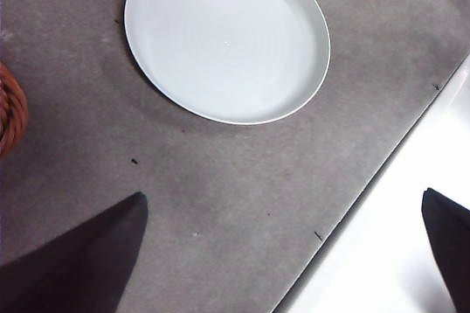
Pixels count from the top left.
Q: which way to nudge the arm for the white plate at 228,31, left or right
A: Left
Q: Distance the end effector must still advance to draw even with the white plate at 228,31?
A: Approximately 10.4 in
